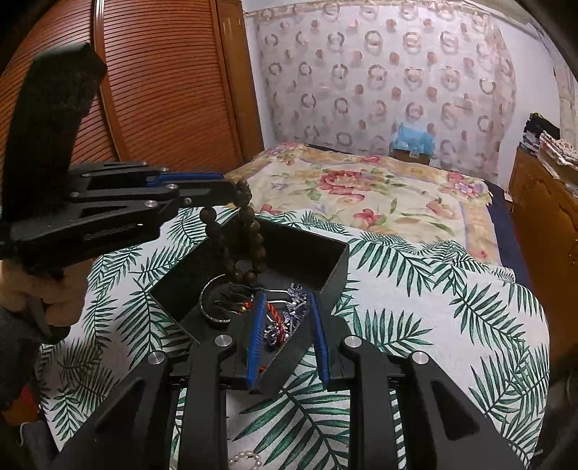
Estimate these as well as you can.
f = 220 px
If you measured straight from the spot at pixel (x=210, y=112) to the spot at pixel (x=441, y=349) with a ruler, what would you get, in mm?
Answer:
About 1307 mm
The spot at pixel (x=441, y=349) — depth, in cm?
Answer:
About 14.2 cm
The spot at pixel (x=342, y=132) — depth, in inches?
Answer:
About 70.7 in
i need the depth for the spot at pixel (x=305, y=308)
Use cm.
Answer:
About 18.7 cm
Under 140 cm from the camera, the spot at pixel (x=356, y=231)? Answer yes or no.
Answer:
Yes
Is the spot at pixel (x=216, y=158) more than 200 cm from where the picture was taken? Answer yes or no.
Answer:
No
